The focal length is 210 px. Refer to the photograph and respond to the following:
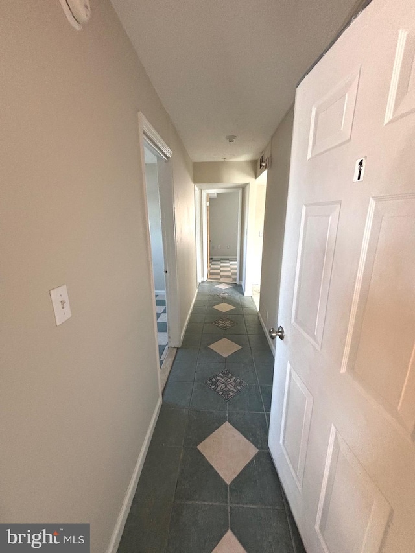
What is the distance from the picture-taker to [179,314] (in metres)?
2.48

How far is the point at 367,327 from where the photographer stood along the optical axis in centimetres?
59

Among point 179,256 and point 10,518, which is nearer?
point 10,518

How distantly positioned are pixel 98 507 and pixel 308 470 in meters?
0.88

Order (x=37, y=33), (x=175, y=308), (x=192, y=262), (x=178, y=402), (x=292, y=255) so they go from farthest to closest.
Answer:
(x=192, y=262)
(x=175, y=308)
(x=178, y=402)
(x=292, y=255)
(x=37, y=33)

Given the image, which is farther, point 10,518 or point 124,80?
point 124,80

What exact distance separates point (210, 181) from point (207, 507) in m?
3.78

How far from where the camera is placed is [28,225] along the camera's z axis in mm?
534

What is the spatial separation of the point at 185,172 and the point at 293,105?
4.82ft

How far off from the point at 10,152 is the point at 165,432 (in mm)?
1756

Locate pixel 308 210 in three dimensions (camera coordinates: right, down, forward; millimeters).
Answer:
(409, -268, 852)

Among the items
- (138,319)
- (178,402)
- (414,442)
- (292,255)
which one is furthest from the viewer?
(178,402)

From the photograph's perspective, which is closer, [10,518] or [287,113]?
[10,518]

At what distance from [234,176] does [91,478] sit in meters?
3.77

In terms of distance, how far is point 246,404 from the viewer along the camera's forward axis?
1.72m

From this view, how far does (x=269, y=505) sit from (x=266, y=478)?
0.13 metres

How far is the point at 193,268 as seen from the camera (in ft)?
12.1

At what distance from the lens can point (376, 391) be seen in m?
0.56

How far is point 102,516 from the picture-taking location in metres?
0.88

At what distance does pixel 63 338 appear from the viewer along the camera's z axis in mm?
658

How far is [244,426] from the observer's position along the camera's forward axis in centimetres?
155

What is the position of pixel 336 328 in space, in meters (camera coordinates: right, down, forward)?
(0.43, 0.17, 0.70)

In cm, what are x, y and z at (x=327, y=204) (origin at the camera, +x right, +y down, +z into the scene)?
(41, -25, 73)
